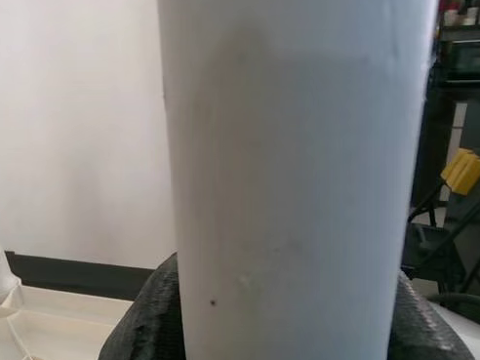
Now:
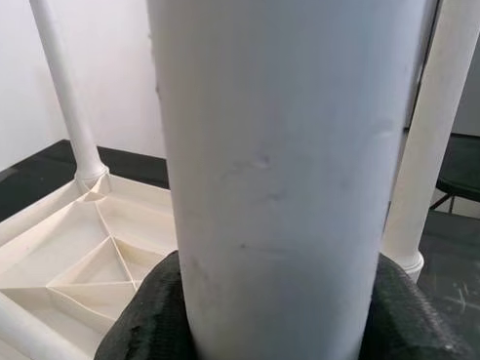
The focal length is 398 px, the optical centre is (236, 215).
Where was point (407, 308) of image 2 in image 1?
on the gripper
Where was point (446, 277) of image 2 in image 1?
hidden
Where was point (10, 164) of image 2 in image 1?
out of view
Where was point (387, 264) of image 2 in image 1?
on the gripper
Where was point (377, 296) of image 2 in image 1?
on the gripper
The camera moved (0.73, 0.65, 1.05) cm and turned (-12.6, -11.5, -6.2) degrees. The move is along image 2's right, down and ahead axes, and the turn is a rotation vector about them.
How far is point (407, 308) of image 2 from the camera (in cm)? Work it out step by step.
Same point in image 1: it moves with the camera, so can't triangulate
Depth by eye ≈ 6.3 cm
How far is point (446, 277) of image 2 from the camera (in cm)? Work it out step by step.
Same point in image 1: hidden, so can't triangulate
Depth by eye ≈ 47.6 cm
